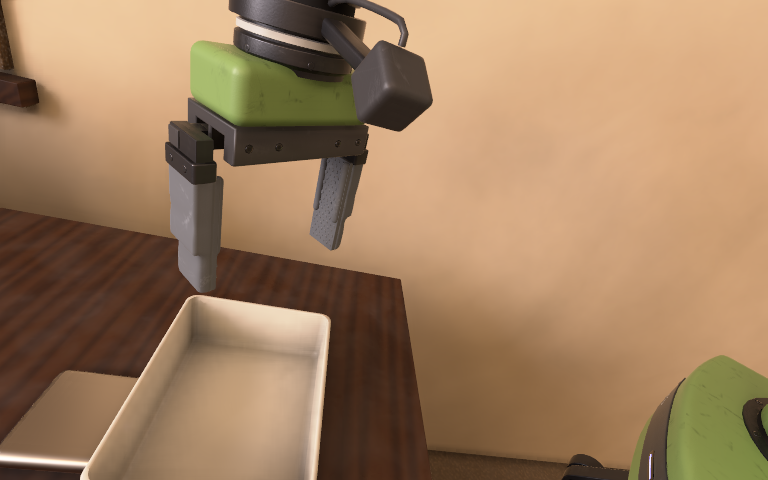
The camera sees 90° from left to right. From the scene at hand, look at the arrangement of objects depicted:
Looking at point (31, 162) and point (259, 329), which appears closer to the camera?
point (259, 329)

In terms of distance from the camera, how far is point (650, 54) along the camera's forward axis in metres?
0.695

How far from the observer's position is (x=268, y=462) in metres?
0.313

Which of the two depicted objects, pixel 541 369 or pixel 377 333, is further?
pixel 541 369

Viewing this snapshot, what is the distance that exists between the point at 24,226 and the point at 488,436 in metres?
1.306

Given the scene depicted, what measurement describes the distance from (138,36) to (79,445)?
633 mm

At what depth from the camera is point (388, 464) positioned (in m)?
0.341

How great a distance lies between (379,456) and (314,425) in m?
0.079

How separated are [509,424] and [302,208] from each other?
0.982 meters

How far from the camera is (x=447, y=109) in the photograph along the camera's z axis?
0.725 metres

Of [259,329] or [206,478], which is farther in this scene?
[259,329]

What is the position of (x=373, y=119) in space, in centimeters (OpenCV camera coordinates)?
(-0.4, -4.9, 15.5)

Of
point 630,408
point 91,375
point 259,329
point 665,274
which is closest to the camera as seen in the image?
point 91,375

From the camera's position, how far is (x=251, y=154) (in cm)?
19.5

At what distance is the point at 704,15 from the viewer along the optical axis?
2.191 feet

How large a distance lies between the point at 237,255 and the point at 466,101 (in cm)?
49.2

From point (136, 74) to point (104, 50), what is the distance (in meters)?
0.055

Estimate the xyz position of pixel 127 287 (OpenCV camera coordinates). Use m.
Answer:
(-0.295, 0.055, 0.440)

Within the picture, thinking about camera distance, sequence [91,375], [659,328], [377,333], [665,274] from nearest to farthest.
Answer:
[91,375] < [377,333] < [665,274] < [659,328]

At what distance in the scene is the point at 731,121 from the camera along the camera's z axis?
2.518 feet

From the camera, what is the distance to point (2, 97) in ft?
2.085

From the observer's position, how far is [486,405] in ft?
3.889

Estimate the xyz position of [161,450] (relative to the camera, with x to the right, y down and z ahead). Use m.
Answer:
(-0.175, 0.165, 0.300)
